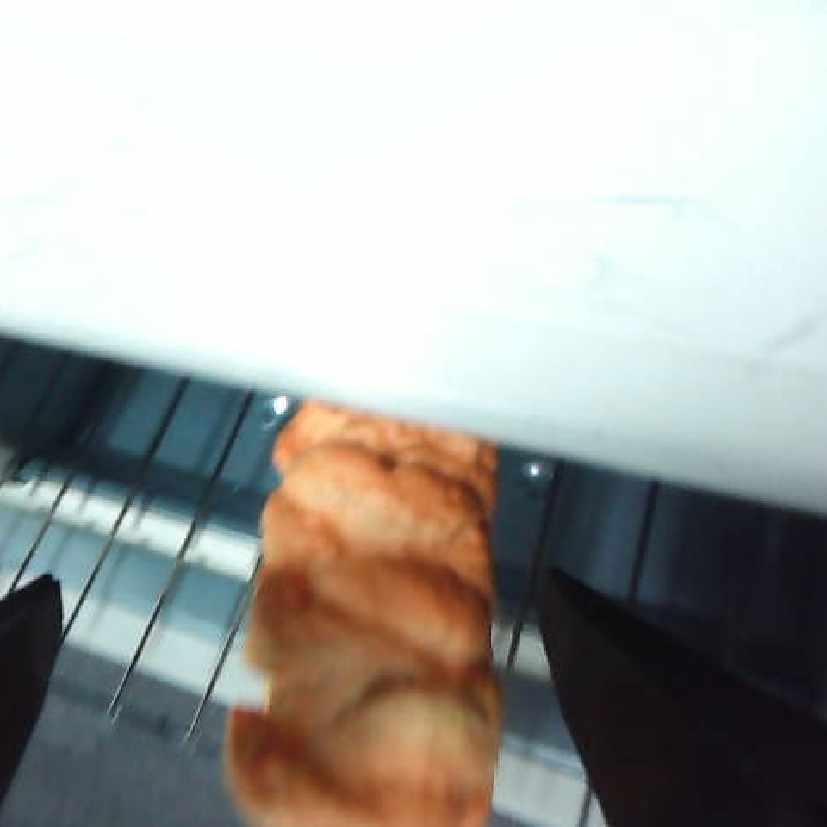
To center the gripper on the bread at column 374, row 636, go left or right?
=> right
